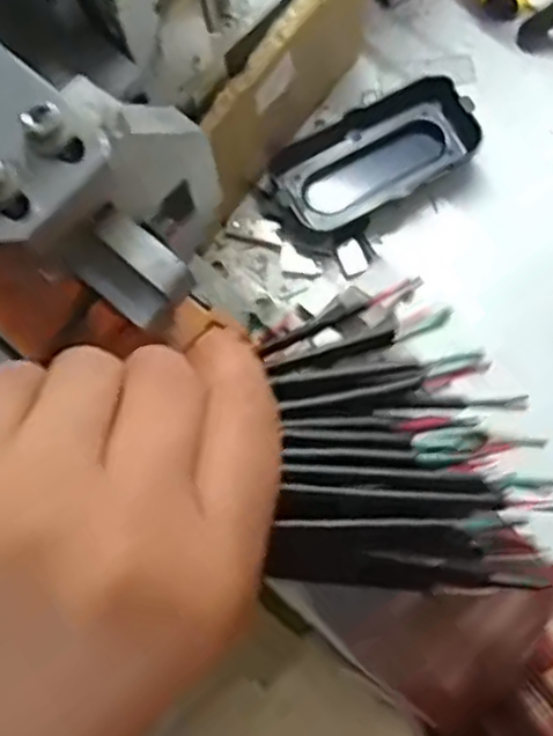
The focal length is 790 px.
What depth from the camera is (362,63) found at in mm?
438

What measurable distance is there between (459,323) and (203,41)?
0.654 ft

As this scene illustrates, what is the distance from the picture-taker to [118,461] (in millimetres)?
159

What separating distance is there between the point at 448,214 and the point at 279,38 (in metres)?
0.14

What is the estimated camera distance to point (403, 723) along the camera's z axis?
0.827 feet

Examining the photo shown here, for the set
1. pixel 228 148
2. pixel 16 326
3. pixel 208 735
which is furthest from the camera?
pixel 228 148

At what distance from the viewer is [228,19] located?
0.34m

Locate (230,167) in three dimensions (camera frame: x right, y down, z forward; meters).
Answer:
(-0.023, -0.105, 0.405)

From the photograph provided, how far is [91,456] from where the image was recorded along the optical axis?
15.9 cm

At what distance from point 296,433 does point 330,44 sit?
289 millimetres

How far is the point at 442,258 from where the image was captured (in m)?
0.41

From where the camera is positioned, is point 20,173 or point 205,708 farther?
point 205,708

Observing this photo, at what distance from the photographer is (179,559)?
15.3 cm

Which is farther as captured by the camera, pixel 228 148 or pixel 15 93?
pixel 228 148

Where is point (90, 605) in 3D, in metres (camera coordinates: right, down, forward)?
(-0.034, 0.043, 0.149)

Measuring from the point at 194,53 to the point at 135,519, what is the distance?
0.628 feet

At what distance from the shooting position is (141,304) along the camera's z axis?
0.800 feet

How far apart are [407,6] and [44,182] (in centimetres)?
32.5

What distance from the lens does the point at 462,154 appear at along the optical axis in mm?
413

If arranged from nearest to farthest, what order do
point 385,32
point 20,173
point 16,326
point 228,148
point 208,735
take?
point 20,173
point 208,735
point 16,326
point 228,148
point 385,32

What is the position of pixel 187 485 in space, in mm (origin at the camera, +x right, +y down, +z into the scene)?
(-17, 23, 161)

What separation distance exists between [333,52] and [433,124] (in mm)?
67

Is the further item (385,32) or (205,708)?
(385,32)
